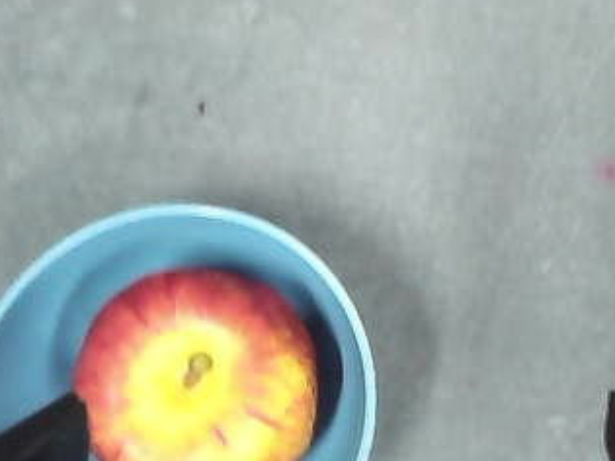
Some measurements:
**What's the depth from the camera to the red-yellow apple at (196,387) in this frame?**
About 9.8 inches

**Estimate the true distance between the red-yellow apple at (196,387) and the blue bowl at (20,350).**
About 2.5 inches

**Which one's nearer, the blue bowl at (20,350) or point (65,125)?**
The blue bowl at (20,350)

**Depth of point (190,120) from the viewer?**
About 13.7 inches

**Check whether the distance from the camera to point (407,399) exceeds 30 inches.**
Nope

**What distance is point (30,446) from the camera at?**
About 4.2 inches

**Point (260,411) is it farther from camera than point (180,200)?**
Nope

